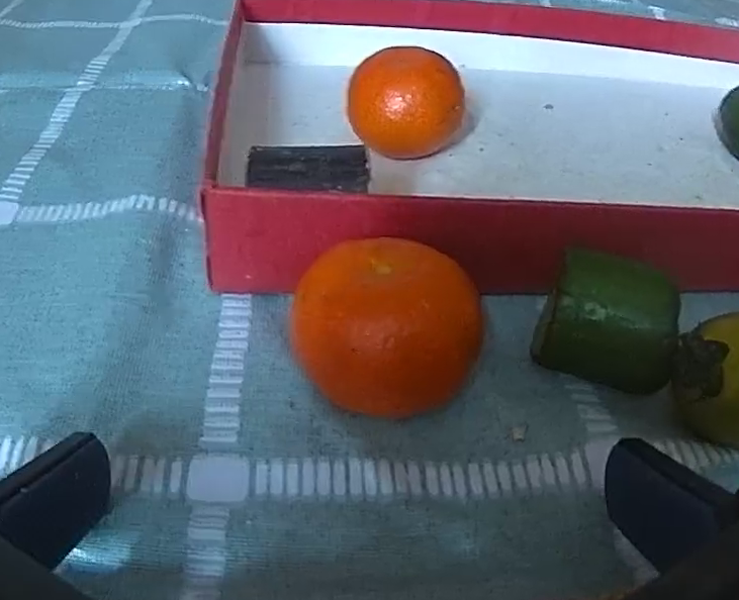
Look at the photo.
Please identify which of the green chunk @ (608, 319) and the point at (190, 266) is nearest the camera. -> That would be the green chunk @ (608, 319).
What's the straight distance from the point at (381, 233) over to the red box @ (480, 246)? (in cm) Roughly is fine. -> Best guess: 3 cm.
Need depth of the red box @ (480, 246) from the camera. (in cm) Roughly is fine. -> 20 cm from the camera.
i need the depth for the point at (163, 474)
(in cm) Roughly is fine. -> Around 16 cm.
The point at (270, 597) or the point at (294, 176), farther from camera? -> The farther one is the point at (294, 176).
